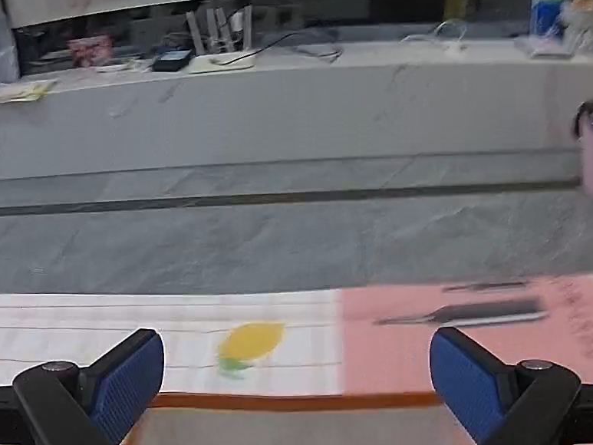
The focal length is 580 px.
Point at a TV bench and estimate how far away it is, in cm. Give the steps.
Position in the image: (255, 105)
Endpoints: (254, 66), (260, 162)
Span in the image = √((260 - 254)² + (162 - 66)²) = 96 px
Real span ≈ 29.5 cm
Depth = focal length · real span / span in the image = 580 · 29.5 / 96 = 178.2 cm
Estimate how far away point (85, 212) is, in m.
1.584
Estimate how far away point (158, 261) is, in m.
1.360
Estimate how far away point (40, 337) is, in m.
0.551
